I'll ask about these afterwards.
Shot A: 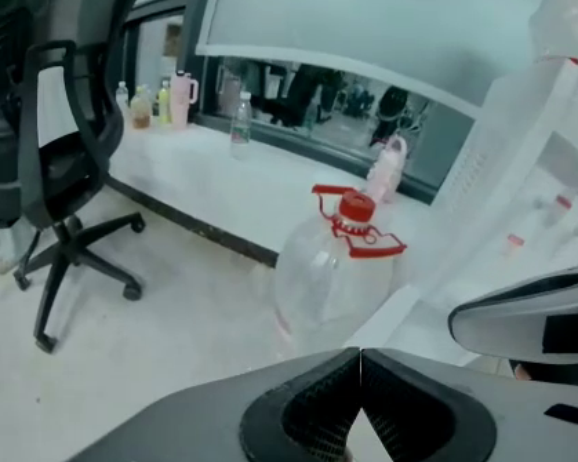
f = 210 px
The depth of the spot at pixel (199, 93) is 1.05 m.
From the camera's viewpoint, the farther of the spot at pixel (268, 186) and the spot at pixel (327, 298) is the spot at pixel (268, 186).
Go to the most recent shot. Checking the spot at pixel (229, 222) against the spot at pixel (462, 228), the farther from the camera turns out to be the spot at pixel (229, 222).
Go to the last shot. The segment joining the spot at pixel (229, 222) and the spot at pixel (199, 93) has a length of 0.77 m.
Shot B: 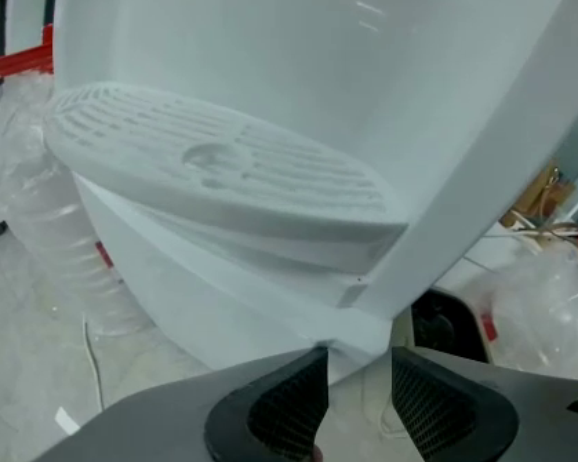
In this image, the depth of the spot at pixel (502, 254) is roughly 0.29 m.
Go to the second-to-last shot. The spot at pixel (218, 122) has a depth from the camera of 1.04 m.
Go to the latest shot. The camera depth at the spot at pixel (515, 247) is 0.28 m.
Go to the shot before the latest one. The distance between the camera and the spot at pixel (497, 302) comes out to 0.07 m.
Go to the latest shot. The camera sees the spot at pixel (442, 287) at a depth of 0.36 m.
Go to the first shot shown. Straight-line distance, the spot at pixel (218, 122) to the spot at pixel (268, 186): 0.60 m.
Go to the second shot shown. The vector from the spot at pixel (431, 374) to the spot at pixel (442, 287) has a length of 0.42 m.
